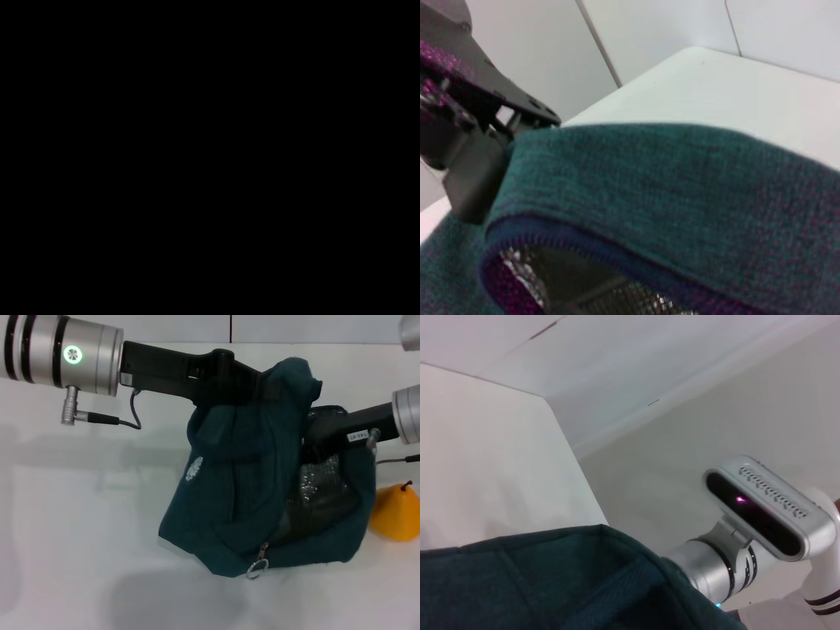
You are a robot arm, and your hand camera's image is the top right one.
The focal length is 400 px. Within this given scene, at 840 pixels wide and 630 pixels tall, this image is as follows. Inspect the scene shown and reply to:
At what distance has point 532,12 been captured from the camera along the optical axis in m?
1.385

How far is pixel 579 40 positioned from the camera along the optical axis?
1491 mm

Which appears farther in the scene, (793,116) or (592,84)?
(592,84)

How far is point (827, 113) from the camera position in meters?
0.489

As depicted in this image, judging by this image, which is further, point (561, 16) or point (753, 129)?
point (561, 16)

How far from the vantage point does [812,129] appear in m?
0.478

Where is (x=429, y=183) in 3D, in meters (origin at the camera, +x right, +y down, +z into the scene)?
(-0.732, 0.091, 1.433)

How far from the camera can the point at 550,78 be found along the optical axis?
1538 millimetres

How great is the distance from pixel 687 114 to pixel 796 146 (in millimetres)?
194

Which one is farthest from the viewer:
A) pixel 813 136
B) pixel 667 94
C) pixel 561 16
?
pixel 561 16

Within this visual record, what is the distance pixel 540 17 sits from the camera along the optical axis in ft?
4.600

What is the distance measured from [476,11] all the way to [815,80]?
1151mm

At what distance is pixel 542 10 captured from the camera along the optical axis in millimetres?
1393

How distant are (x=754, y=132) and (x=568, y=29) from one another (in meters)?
1.109

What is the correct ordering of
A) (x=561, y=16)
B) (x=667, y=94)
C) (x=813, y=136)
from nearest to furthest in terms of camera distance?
1. (x=813, y=136)
2. (x=667, y=94)
3. (x=561, y=16)

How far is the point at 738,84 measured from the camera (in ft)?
2.063

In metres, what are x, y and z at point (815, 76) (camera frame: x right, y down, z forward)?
(0.255, -0.116, 0.563)

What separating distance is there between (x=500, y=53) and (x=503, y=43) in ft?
0.120

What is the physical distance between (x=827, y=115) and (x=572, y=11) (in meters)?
1.140

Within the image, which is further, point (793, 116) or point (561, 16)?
point (561, 16)

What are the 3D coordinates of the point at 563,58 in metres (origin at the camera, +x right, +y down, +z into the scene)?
(-0.267, -0.381, 1.510)

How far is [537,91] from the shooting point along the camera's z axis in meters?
1.546

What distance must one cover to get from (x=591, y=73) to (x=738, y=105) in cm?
107.7
